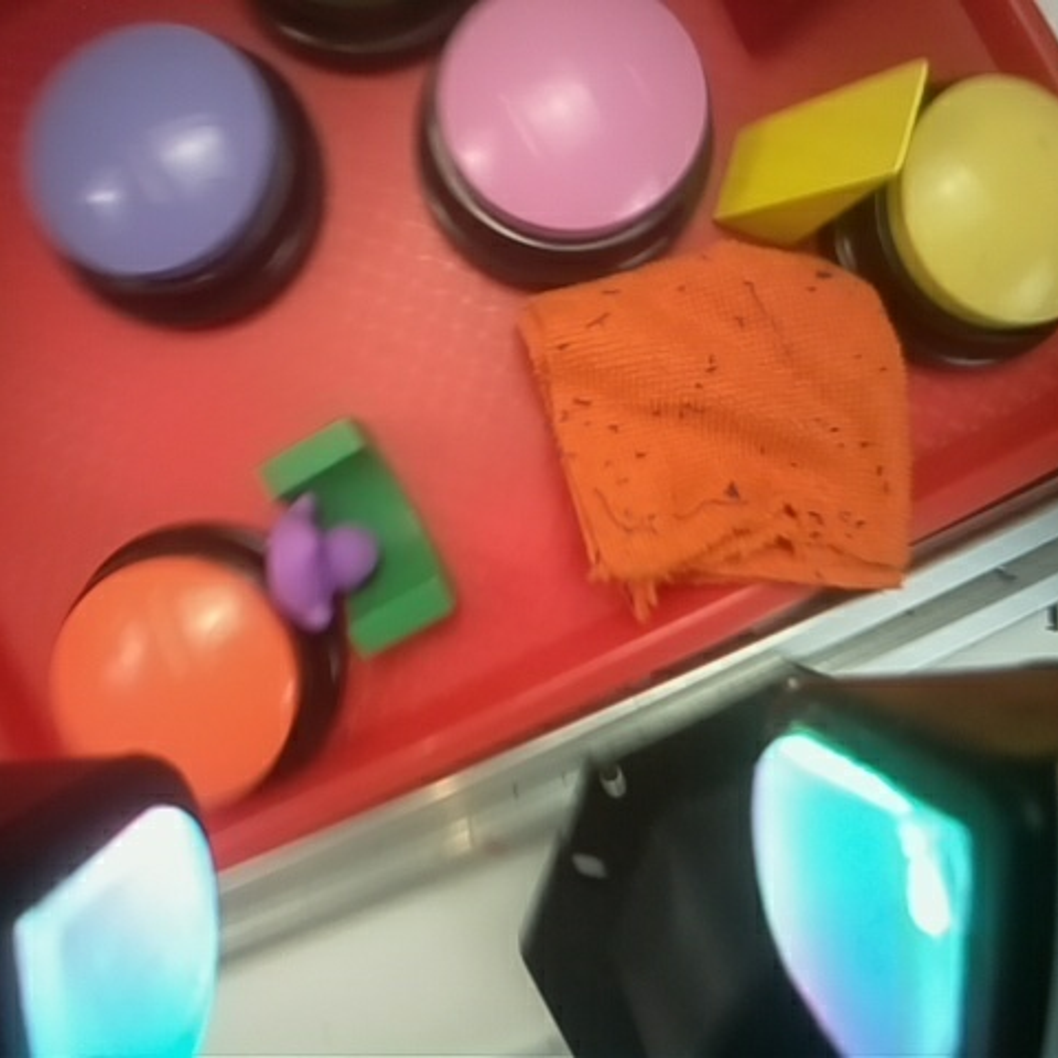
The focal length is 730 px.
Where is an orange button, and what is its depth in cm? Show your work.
Pixel: (177, 671)
Endpoints: (65, 625), (294, 718)
Size in the image = sqrt((294 - 65)**2 + (718 - 625)**2) = 247 px
True size ~ 6.9 cm
Distance = focal length * true size / size in the image = 730 * 6.9 / 247 = 20.4 cm
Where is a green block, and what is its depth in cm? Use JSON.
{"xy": [333, 463], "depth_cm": 19.8}
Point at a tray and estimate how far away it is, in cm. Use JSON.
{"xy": [20, 428], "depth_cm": 22.3}
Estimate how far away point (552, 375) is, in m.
0.200
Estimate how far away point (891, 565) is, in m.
0.205
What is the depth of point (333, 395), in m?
0.222
